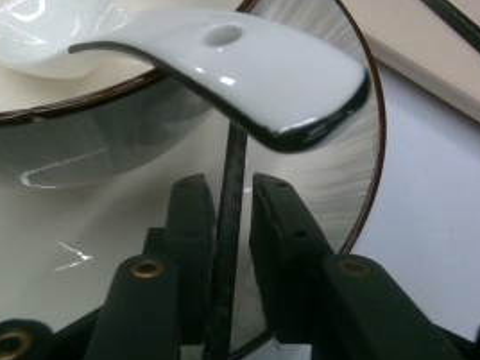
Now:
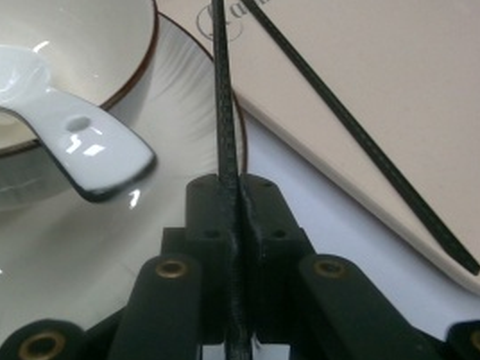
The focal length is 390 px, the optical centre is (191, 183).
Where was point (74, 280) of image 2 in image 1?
hidden
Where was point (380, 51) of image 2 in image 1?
out of view
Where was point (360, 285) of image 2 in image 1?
on the gripper
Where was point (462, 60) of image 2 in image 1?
out of view
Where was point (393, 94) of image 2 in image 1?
out of view
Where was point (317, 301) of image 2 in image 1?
on the gripper
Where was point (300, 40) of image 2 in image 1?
out of view
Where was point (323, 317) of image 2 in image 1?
on the gripper
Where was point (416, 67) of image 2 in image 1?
out of view
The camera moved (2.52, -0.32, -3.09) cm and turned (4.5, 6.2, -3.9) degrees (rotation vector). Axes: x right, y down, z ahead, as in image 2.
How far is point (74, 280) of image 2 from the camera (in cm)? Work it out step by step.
Same point in image 1: hidden, so can't triangulate
Depth by eye ≈ 14.6 cm
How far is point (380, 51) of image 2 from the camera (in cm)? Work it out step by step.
Same point in image 1: out of view, so can't triangulate
Depth by eye ≈ 25.1 cm
